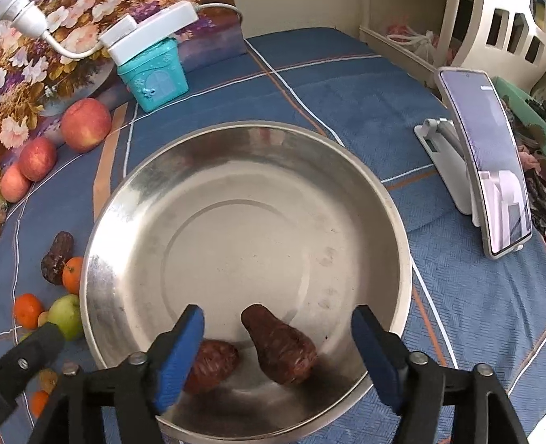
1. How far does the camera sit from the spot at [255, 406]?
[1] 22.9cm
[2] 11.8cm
[2] 11.8cm
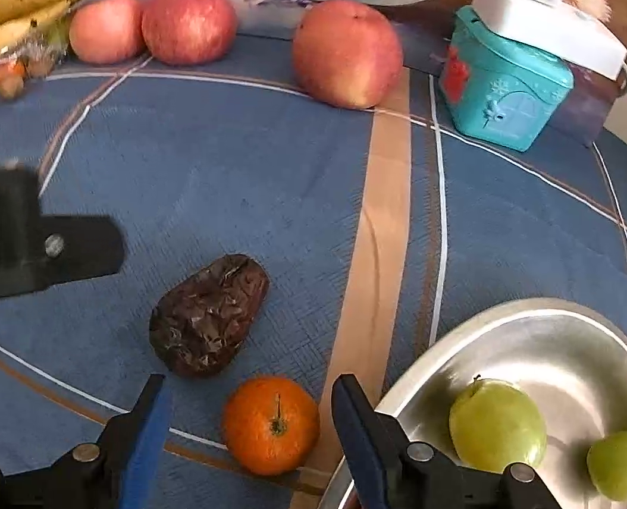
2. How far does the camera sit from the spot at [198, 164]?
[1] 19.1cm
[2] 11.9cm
[1] 19.1cm
